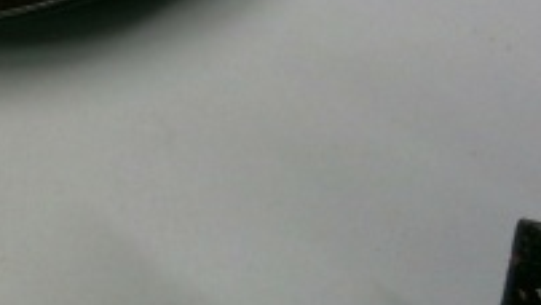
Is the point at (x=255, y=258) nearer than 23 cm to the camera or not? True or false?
True

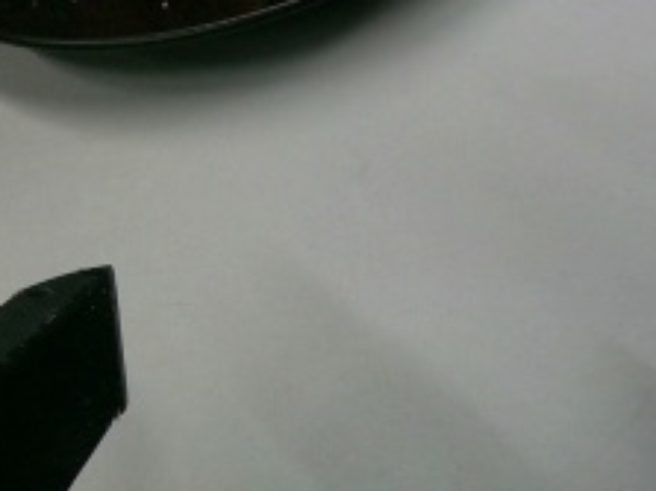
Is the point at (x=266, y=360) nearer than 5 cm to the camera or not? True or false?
False

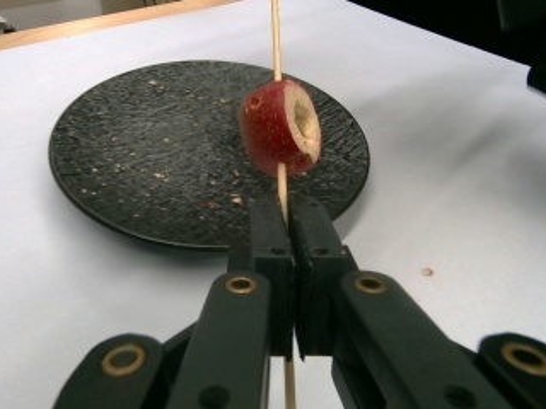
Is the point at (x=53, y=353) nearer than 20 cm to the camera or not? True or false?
True

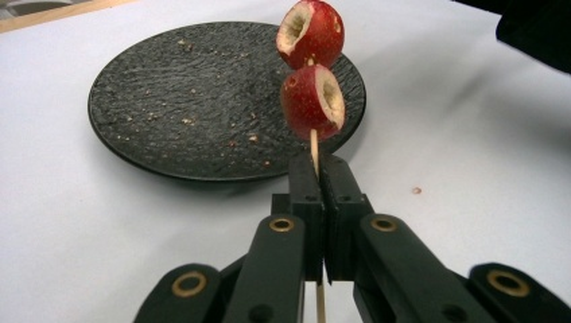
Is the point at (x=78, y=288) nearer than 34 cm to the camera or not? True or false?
True

